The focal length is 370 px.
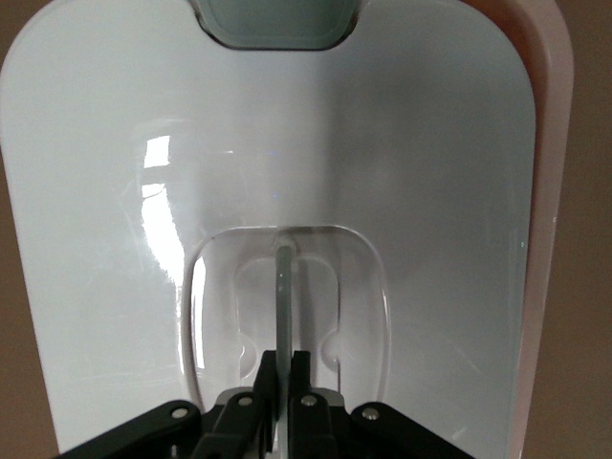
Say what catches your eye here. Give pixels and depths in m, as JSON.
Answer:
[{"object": "thin handle bar", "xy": [285, 306], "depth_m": 0.163}]

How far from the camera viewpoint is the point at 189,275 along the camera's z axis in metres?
0.19

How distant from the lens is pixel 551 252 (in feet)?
0.72

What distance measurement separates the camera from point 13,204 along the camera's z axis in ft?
0.57

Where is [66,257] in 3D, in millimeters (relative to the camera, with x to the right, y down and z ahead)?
(-121, 12, 183)

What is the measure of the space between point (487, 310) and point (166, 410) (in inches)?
6.61

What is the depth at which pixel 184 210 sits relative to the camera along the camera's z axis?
18.1 centimetres

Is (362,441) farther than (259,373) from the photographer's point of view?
No

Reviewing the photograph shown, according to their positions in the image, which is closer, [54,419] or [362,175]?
[362,175]

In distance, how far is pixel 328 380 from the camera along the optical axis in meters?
0.20

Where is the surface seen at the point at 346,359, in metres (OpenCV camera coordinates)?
(0.020, 0.068, 0.201)

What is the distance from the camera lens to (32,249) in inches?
7.10

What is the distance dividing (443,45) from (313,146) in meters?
0.07

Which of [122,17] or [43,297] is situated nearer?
[122,17]

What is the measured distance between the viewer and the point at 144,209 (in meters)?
0.18

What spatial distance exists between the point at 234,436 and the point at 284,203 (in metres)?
0.11

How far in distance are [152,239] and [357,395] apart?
0.14 m

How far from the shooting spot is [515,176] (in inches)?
7.36
